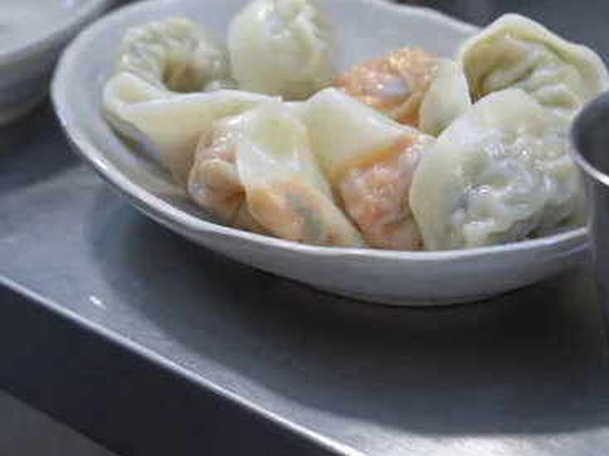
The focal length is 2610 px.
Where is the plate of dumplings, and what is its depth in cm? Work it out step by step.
Pixel: (341, 135)
Edge pixels: (57, 80), (579, 184)
Size in pixels = sqrt((579 - 57)^2 + (184 - 80)^2) = 532 px
Actual size: about 17.9 cm
Distance = focal length * actual size / size in pixels = 2610 * 17.9 / 532 = 87.8 cm
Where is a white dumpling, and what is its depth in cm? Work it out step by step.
Pixel: (496, 176)
Edge pixels: (418, 224), (566, 133)
Size in pixels = sqrt((566 - 418)^2 + (224 - 133)^2) = 174 px
Actual size: about 5.6 cm
Distance = focal length * actual size / size in pixels = 2610 * 5.6 / 174 = 84.0 cm
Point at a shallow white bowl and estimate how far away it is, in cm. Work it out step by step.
Pixel: (271, 254)
Edge pixels: (67, 55), (550, 274)
Size in pixels = sqrt((550 - 67)^2 + (274 - 55)^2) = 530 px
Actual size: about 18.1 cm
Distance = focal length * actual size / size in pixels = 2610 * 18.1 / 530 = 89.1 cm
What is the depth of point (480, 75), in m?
0.905
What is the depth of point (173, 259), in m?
0.916
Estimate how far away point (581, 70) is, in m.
0.897
